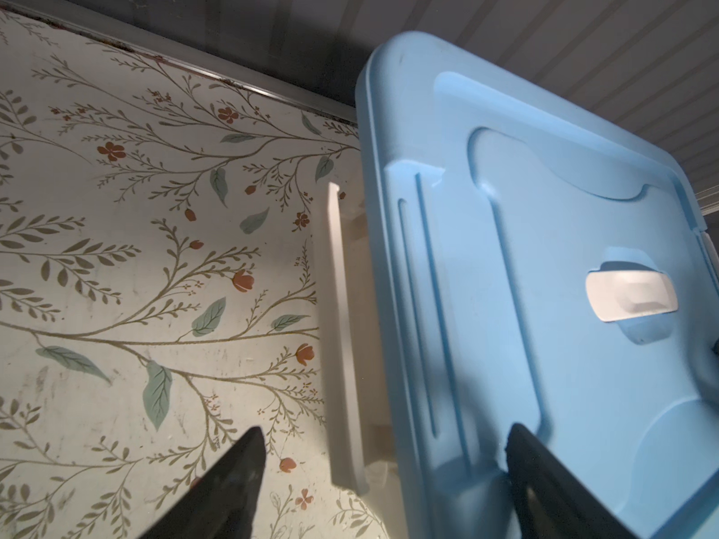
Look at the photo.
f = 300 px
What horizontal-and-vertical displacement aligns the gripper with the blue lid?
6.5 centimeters right and 5.3 centimeters up

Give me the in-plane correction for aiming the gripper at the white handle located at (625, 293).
13.3 centimeters right and 0.3 centimeters up

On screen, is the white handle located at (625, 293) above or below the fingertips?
above

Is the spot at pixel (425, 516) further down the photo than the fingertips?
yes

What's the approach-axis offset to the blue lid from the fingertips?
8.0 centimeters

